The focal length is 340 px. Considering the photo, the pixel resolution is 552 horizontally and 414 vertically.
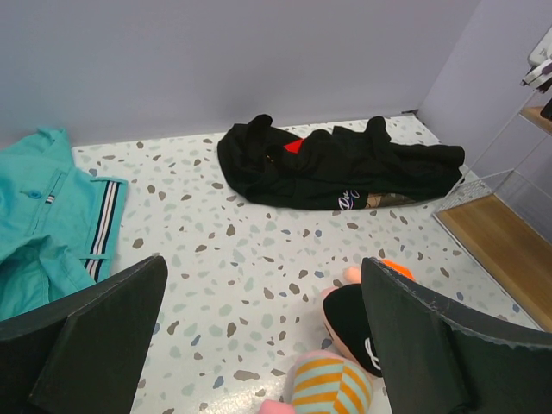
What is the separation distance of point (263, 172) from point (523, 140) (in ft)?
1.927

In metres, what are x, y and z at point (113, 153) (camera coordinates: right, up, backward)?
(-0.304, 0.101, -0.605)

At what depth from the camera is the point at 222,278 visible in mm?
484

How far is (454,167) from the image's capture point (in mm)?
758

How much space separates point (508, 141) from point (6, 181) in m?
0.964

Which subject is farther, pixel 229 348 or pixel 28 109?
pixel 28 109

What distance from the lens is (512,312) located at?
1.799 feet

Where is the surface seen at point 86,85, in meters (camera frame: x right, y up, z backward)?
(-0.327, 0.208, -0.558)

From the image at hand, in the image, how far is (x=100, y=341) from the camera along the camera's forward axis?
0.093 meters

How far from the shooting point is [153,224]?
522 mm

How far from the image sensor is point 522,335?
65mm

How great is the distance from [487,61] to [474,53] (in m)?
0.044

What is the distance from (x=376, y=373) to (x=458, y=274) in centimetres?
28.2

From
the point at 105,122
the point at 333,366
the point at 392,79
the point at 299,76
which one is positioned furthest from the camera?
the point at 392,79

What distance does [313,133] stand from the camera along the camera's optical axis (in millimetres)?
691

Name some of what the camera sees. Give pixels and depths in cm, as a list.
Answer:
- doll [354, 319]: 39.3 cm

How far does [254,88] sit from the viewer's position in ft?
2.273
